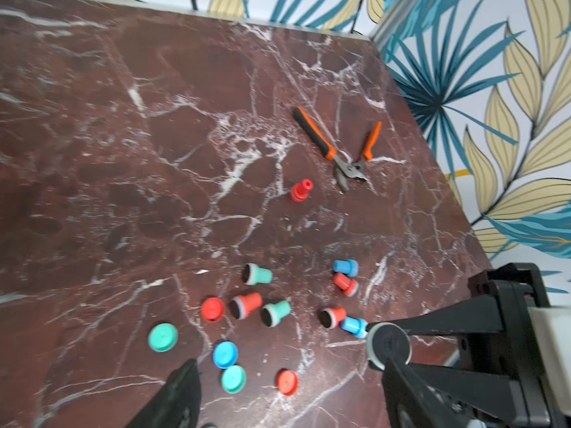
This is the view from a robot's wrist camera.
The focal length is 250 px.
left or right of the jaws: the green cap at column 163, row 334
left
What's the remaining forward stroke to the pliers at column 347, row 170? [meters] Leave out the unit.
0.414
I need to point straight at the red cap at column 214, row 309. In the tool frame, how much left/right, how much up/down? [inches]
3.8 left, 5.4 down
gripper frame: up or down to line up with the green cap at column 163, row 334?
down
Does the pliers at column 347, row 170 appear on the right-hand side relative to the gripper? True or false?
true
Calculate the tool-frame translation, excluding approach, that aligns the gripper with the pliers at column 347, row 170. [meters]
0.104 right, 0.044 down
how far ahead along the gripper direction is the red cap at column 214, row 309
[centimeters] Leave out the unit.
17.0
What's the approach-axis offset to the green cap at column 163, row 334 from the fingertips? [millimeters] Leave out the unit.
135
